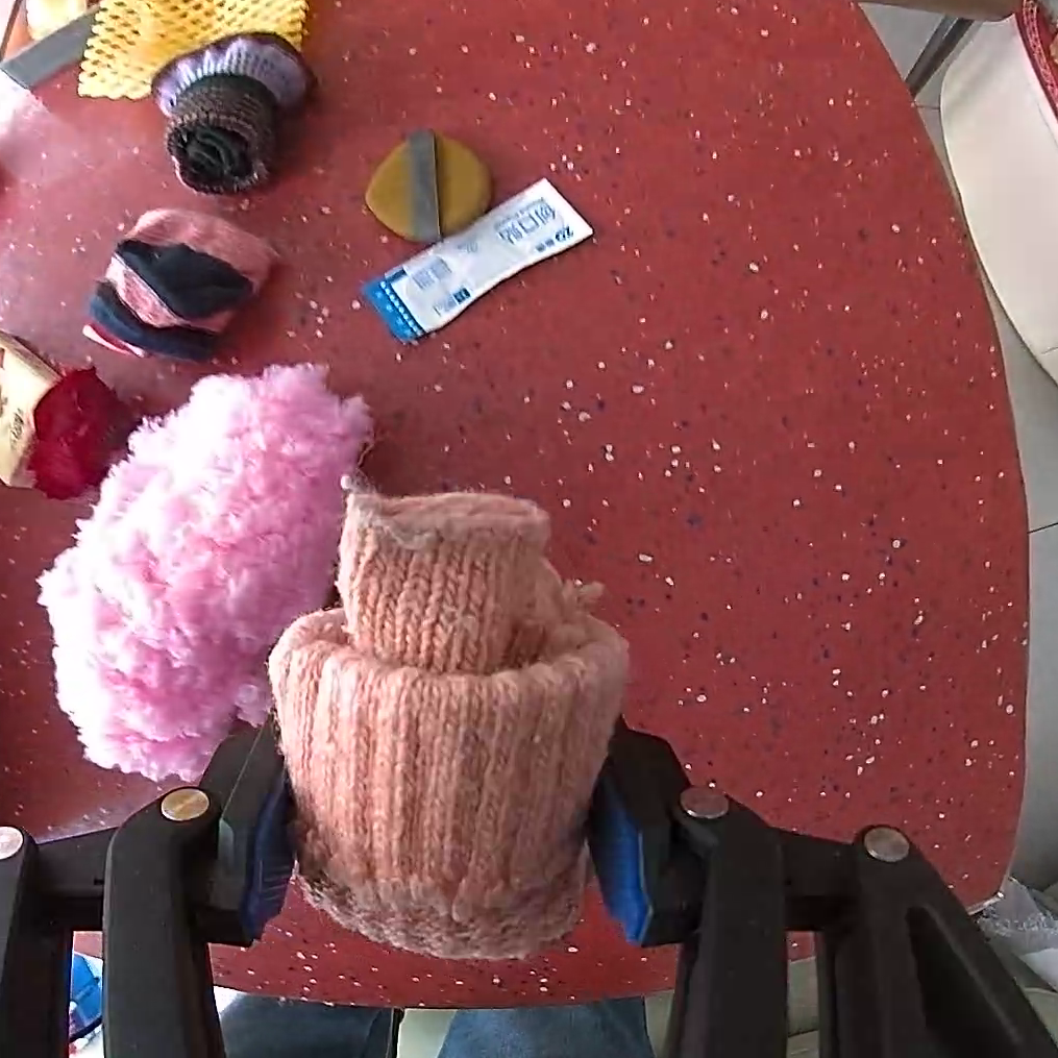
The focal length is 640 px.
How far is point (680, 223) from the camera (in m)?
0.226
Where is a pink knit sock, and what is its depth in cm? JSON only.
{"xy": [448, 710], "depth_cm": 7.2}
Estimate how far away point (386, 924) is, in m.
0.080
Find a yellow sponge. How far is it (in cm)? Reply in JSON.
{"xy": [136, 27], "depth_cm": 23.5}
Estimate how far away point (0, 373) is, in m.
0.243
